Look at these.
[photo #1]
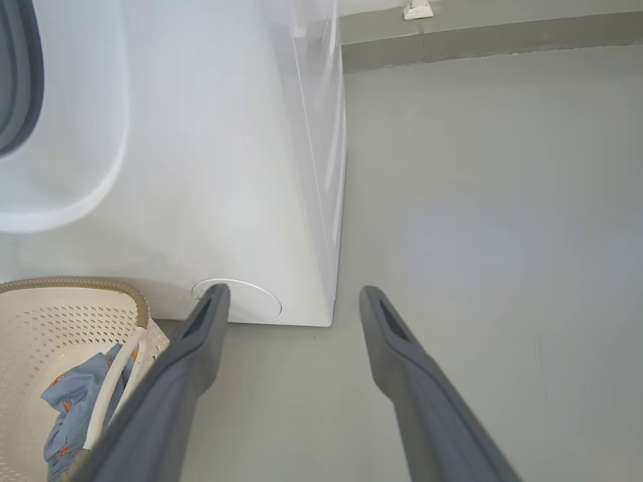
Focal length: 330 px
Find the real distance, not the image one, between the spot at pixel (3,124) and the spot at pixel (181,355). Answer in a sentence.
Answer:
Taking depth into account, the spot at pixel (3,124) and the spot at pixel (181,355) are 28.4 centimeters apart.
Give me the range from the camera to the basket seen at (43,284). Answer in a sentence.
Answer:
The distance between the lens and the basket seen at (43,284) is 36.4 centimeters.
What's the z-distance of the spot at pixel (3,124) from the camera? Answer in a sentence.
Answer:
Measured from the camera, the spot at pixel (3,124) is 21.6 centimeters away.
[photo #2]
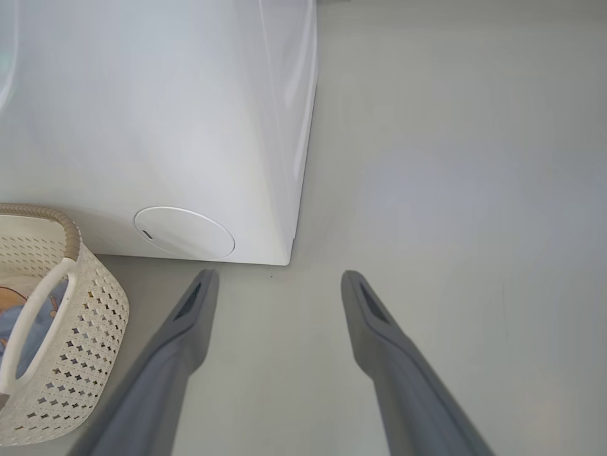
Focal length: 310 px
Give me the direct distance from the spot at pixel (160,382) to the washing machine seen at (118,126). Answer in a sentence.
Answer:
The distance of the spot at pixel (160,382) from the washing machine seen at (118,126) is about 19.7 centimeters.
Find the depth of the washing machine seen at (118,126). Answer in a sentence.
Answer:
As far as I can tell, the washing machine seen at (118,126) is 19.6 centimeters from the camera.
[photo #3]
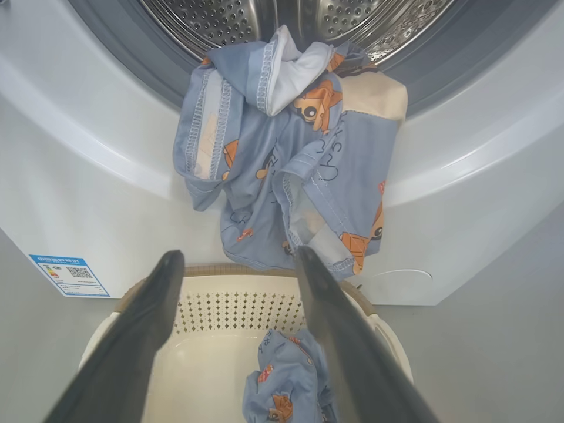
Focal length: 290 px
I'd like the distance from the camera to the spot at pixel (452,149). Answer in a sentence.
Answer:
The spot at pixel (452,149) has a depth from the camera of 26.2 centimeters.
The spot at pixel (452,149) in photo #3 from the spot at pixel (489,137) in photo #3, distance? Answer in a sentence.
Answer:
A string stretched from the spot at pixel (452,149) in photo #3 to the spot at pixel (489,137) in photo #3 would measure 2.8 centimeters.
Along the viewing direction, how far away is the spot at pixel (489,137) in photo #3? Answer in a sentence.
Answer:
From where the picture was taken, the spot at pixel (489,137) in photo #3 is about 25.2 centimeters away.
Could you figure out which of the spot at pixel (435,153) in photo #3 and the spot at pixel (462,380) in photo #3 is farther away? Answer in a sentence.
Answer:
Given the spot at pixel (435,153) in photo #3 and the spot at pixel (462,380) in photo #3, the farther one from the lens is the spot at pixel (462,380) in photo #3.
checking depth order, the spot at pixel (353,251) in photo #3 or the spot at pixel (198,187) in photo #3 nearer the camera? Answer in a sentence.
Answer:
Checking the spot at pixel (353,251) in photo #3 against the spot at pixel (198,187) in photo #3, the one with less depth is the spot at pixel (198,187) in photo #3.
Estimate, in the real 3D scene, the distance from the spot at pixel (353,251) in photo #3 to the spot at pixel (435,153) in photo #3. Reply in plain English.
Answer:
Straight-line distance, the spot at pixel (353,251) in photo #3 to the spot at pixel (435,153) in photo #3: 11.4 centimeters.
